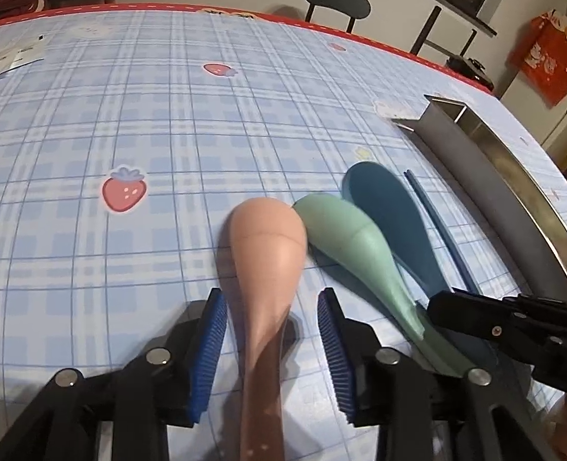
<question>How far back from the lens is the spot at (355, 204)?</question>
<answer>approximately 17.7cm</answer>
<question>Ranking the spot at (453, 21) and the spot at (264, 323) by distance from the camera, which comes out farther?</question>
<answer>the spot at (453, 21)</answer>
<question>how far apart the spot at (355, 204) and the spot at (229, 22)</question>
<answer>approximately 31.9cm</answer>
<question>What's the z-distance of the spot at (26, 331) from the camera?</question>
<answer>approximately 9.1cm</answer>
